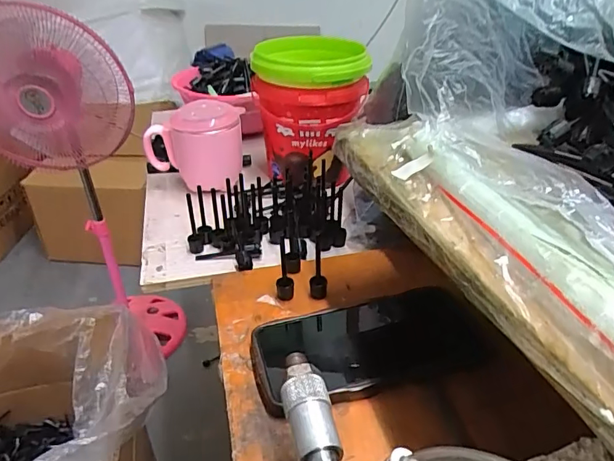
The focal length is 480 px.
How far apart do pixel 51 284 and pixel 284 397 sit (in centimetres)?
164.7

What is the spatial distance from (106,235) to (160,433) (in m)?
0.498

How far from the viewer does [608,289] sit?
0.562ft

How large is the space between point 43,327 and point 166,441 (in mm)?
481

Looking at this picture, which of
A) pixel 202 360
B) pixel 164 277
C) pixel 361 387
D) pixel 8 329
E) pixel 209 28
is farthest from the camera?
pixel 209 28

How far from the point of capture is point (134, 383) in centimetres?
67.6

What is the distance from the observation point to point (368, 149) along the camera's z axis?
13.12 inches

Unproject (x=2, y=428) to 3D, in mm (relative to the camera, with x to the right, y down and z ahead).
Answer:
(-546, 355, 854)

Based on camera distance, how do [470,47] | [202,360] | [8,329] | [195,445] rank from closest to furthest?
[470,47] → [8,329] → [195,445] → [202,360]

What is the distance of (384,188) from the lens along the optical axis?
292 millimetres

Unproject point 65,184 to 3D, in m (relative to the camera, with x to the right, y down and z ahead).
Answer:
(-0.761, -0.144, 1.496)

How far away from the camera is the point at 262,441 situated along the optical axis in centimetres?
29.7

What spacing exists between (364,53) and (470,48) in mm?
253

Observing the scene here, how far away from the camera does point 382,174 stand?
0.303 m

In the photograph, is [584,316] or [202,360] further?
[202,360]

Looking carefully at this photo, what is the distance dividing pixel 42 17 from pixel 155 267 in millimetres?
638

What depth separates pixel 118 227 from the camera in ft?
5.119

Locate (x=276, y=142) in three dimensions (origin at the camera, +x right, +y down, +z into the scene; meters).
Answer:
(-0.035, -0.101, 0.542)

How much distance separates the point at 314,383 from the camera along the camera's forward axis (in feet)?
0.795

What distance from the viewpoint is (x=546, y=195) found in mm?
220

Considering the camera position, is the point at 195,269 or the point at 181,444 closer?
the point at 195,269

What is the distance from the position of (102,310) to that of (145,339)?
0.090 meters

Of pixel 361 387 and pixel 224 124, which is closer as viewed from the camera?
pixel 361 387
